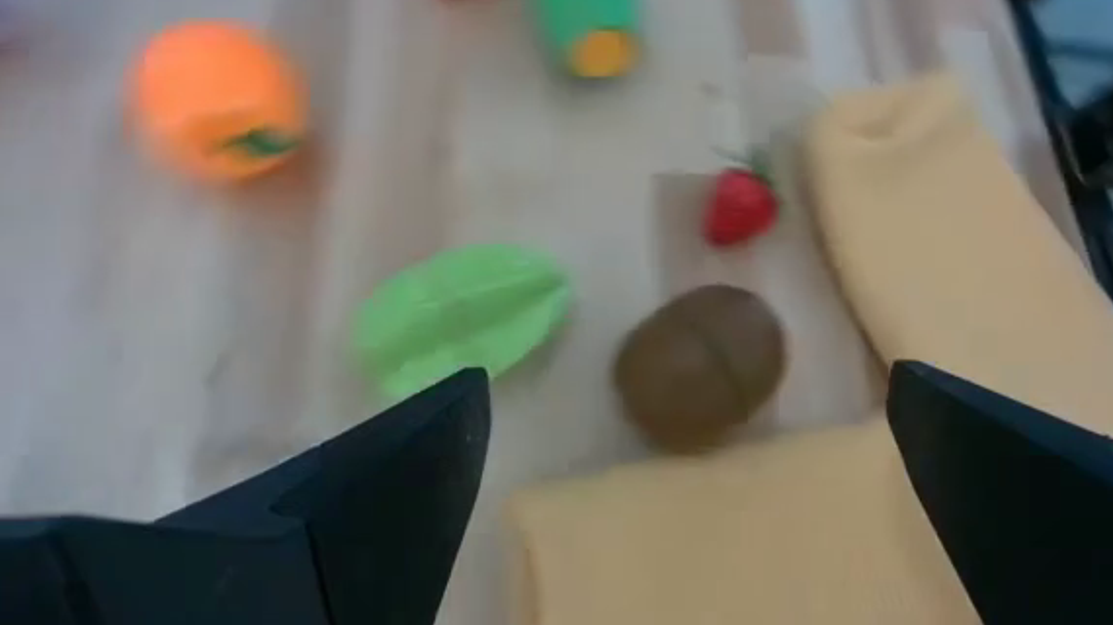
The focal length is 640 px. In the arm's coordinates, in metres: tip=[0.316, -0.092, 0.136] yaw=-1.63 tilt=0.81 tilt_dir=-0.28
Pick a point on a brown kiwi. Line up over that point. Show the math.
Brown kiwi: pixel (698, 364)
Where the gripper would land: (580, 483)
Offset right in the image ~ 0.035 m
Offset up in the image ~ 0.036 m
Image right, in the arm's axes = (cos(yaw), sin(yaw)) = (cos(-1.63), sin(-1.63)) = (-0.059, -0.998)
Image up, in the arm's axes = (-sin(yaw), cos(yaw)) = (0.998, -0.059)
Move = offset right * image right + offset up * image up = 0.035 * (-0.059, -0.998) + 0.036 * (0.998, -0.059) = (0.034, -0.037) m
Target = tip + move = (0.316, -0.092) + (0.034, -0.037) = (0.350, -0.129) m
Length of the move = sqrt(0.034**2 + (-0.037)**2) = 0.050 m
Lined up already (within 0.02 m)? 0.050 >= 0.02, so no
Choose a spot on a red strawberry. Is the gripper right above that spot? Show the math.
Red strawberry: pixel (742, 209)
Where the gripper would land: (580, 483)
Offset right in the image ~ 0.064 m
Offset up in the image ~ 0.110 m
Image right, in the arm's axes = (cos(yaw), sin(yaw)) = (cos(-1.63), sin(-1.63)) = (-0.059, -0.998)
Image up, in the arm's axes = (-sin(yaw), cos(yaw)) = (0.998, -0.059)
Move = offset right * image right + offset up * image up = 0.064 * (-0.059, -0.998) + 0.110 * (0.998, -0.059) = (0.106, -0.070) m
Target = tip + move = (0.316, -0.092) + (0.106, -0.070) = (0.422, -0.162) m
Length of the move = sqrt(0.106**2 + (-0.070)**2) = 0.127 m
Lined up (within 0.02 m)? 0.127 >= 0.02, so no
